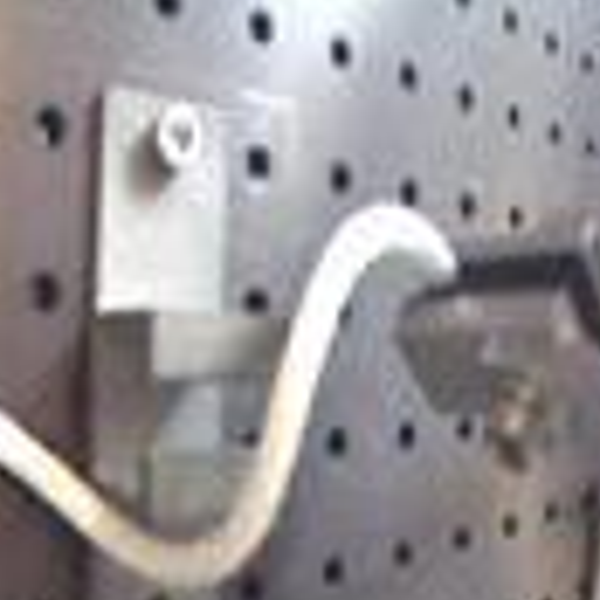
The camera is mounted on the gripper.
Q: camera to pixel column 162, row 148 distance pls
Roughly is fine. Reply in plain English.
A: Close to 14 cm.
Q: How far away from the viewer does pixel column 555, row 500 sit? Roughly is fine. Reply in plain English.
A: About 24 cm.
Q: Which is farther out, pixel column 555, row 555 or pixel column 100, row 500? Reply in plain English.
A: Farther: pixel column 555, row 555
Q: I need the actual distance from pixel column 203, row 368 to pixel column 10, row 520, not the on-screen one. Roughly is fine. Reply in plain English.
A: That's roughly 4 cm.
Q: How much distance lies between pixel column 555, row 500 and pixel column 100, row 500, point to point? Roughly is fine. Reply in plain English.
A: Straight line: 16 cm.
